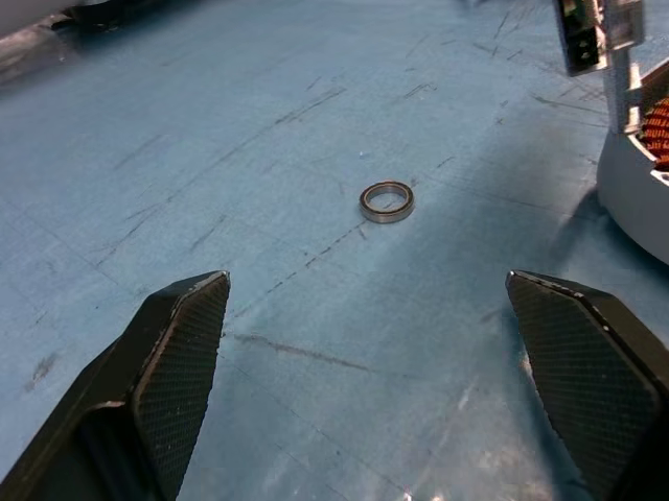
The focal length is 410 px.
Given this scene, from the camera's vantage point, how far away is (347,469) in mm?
94

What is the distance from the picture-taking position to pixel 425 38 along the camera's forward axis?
0.26 metres

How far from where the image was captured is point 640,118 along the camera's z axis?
0.358 feet

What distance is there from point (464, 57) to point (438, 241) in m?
0.14

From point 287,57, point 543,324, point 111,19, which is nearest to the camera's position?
point 543,324

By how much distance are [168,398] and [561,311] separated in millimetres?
74

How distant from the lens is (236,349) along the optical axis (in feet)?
0.40

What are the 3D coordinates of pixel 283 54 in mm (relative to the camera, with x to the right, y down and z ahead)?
(-34, -135, 280)

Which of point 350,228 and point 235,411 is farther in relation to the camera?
point 350,228

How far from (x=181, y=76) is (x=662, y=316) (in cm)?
29.8

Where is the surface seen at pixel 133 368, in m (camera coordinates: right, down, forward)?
(-0.031, 0.018, 0.063)

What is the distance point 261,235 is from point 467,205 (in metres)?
0.08

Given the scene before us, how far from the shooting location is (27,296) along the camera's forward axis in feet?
0.51

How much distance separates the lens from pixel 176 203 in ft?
0.59

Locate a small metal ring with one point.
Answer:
[387, 201]

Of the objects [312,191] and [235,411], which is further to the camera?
[312,191]

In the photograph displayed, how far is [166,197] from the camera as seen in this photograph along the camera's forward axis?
18.5cm

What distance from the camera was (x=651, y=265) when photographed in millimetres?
116
